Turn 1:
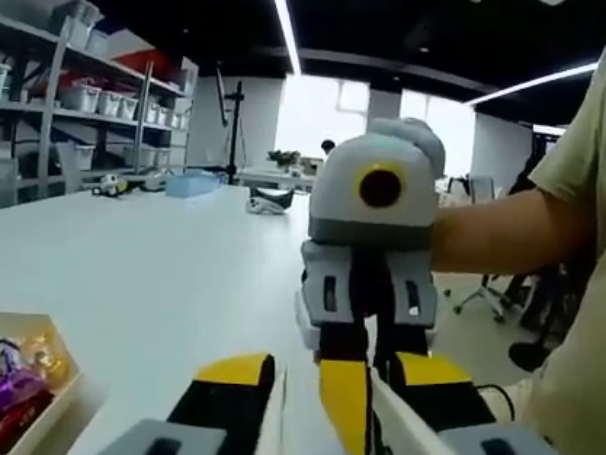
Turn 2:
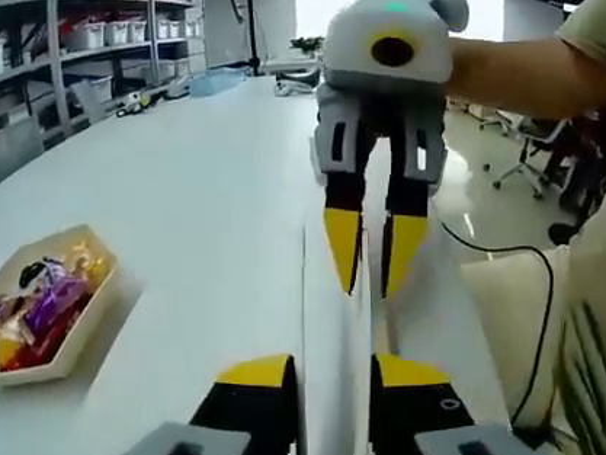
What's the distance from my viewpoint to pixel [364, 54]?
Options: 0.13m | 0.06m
0.13m
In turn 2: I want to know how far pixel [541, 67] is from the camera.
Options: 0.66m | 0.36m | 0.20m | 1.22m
0.20m
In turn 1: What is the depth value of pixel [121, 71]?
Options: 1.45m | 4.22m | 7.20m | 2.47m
2.47m
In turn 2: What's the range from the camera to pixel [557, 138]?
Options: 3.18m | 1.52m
1.52m
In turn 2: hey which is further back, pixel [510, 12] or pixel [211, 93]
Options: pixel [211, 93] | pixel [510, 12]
pixel [510, 12]
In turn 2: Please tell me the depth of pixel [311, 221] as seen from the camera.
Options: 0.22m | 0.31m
0.31m
